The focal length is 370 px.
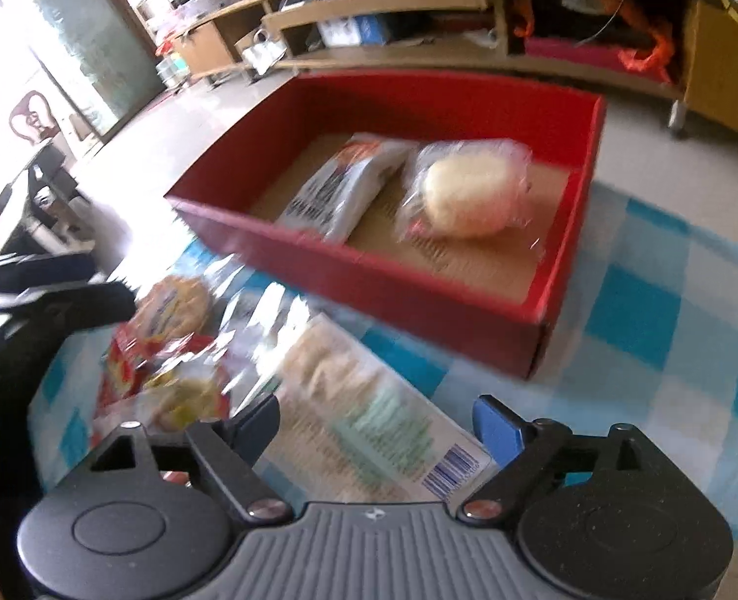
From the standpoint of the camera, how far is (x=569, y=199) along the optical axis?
0.215 metres

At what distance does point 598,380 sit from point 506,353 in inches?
2.44

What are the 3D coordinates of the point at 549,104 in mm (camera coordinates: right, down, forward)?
(121, -134, 201)

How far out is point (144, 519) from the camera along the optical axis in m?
0.044

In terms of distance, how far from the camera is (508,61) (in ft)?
2.055

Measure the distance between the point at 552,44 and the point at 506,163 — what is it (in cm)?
63.7

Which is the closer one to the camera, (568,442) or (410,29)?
(568,442)

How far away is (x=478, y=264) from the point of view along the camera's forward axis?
206 millimetres

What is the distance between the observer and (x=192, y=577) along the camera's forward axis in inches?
1.38

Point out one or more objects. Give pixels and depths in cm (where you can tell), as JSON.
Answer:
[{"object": "large flat clear packet", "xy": [366, 417]}, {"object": "wrapped round bun", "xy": [469, 193], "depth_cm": 18.8}, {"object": "red box", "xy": [371, 279], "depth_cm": 15.0}, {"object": "white noodle packet", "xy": [344, 191], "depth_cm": 24.6}]

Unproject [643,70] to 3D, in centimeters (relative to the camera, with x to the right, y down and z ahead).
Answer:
(51.3, -44.3, 43.9)

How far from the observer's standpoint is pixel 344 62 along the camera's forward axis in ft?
2.740

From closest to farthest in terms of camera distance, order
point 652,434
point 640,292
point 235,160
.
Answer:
point 652,434, point 640,292, point 235,160

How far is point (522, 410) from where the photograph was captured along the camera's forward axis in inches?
6.27

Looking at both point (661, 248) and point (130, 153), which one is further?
point (130, 153)

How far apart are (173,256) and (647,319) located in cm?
37.0

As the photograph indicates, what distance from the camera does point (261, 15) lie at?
3.618 feet

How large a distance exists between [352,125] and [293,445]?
28.0cm
